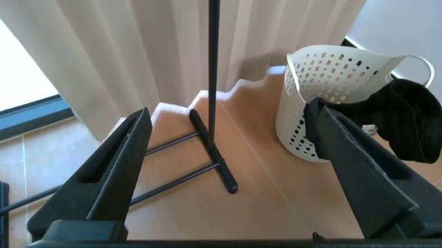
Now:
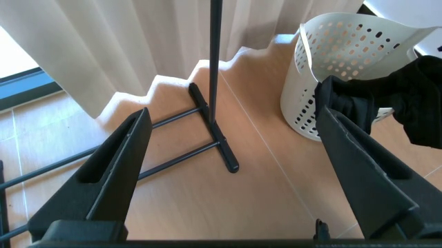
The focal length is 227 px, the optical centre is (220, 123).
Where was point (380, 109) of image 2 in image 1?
[363, 126]
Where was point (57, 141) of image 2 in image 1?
[63, 165]
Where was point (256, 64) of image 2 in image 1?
[251, 92]
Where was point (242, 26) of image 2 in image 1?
[237, 58]
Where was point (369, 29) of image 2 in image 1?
[350, 59]
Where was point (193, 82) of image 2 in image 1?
[194, 108]
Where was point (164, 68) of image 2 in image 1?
[167, 95]
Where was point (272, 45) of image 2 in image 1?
[267, 76]
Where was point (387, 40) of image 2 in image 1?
[367, 67]
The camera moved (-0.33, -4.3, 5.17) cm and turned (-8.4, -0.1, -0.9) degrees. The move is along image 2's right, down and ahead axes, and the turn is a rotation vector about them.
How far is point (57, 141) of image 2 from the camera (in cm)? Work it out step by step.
Match in image 1: (63, 165)
Lens distortion: small
Without the rotation = (63, 165) rotated by (8.4, 0.1, 0.9) degrees = (66, 129)
Parallax in y = 129 - 141 = -12 px
Pixels from centre = 129 - 123 = 6 px
Depth = (focal length * move down - pixels from centre * move ahead) / parallax = (227 * (-4.3) - 6 * 5.17) / (-12) = (-976.1 - 31.02) / (-12) = -1007.12 / (-12) = 83.9 cm
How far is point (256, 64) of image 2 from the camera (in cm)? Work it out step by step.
Match in image 1: (251, 92)
Lens distortion: small
Without the rotation = (251, 92) rotated by (8.4, 0.1, 0.9) degrees = (253, 58)
Parallax in y = 58 - 64 = -6 px, too small to triangulate
Depth by eye ≈ 105.8 cm
